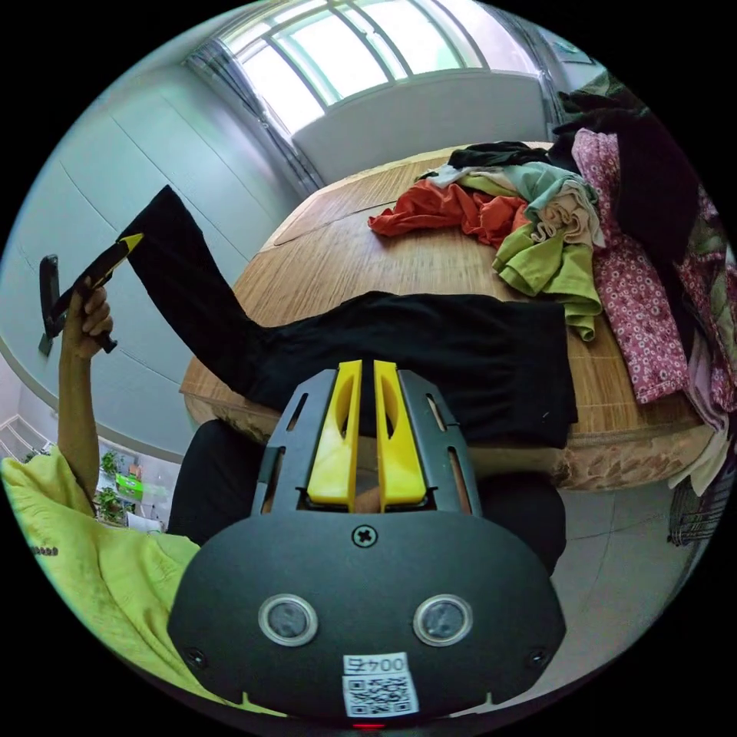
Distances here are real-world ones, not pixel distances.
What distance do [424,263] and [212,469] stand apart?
3.388ft

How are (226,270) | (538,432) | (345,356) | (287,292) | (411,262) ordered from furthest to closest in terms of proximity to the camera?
(226,270), (287,292), (411,262), (345,356), (538,432)

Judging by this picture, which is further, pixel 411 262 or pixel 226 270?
pixel 226 270

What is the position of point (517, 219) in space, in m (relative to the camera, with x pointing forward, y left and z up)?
(0.418, -0.411, 0.430)

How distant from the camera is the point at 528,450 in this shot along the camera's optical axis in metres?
0.291

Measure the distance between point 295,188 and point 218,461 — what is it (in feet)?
12.294

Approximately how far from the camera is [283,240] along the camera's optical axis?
4.276 feet

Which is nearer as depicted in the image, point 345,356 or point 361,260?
point 345,356

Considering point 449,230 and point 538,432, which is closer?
point 538,432

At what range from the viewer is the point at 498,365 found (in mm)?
353

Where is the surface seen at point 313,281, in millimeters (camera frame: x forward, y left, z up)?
(830, 234, 385)

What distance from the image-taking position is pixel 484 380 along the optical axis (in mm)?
358

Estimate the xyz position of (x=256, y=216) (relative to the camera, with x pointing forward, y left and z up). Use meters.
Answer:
(2.143, 1.484, 2.060)

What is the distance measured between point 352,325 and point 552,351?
0.463 meters

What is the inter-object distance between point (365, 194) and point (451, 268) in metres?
1.118

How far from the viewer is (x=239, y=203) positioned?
187.7 cm

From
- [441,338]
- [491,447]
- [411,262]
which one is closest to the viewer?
[491,447]

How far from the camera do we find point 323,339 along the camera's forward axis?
0.578 meters

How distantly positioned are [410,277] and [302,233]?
1.065 meters

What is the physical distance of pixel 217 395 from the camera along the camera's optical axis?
2.508ft

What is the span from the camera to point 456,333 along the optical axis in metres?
0.423

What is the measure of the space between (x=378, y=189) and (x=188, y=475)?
1.888m

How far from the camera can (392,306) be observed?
0.513 m
